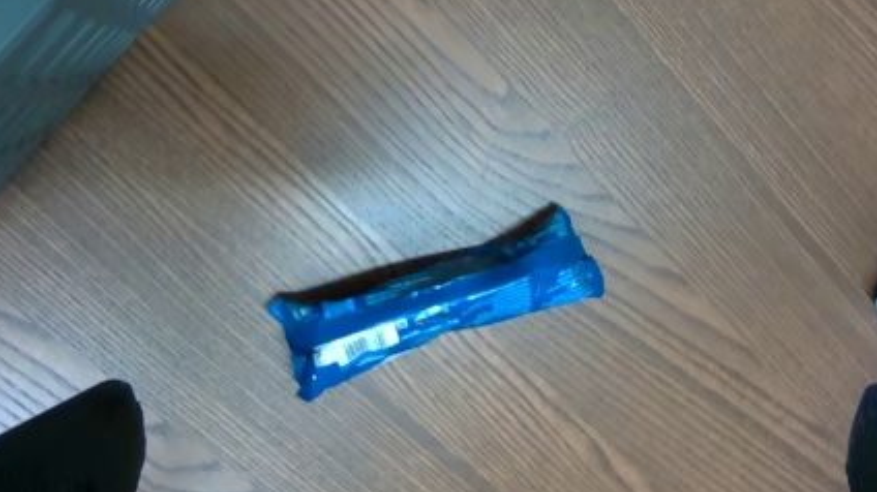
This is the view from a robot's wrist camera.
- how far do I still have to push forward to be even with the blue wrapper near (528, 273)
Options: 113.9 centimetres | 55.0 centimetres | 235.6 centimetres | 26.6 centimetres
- 26.6 centimetres
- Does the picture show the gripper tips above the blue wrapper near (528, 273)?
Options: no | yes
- no
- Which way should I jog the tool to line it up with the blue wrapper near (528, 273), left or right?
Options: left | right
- right
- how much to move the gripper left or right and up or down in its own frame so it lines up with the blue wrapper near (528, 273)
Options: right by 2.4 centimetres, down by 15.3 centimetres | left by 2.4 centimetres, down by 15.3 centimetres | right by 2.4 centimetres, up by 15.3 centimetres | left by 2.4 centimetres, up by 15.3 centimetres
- right by 2.4 centimetres, down by 15.3 centimetres
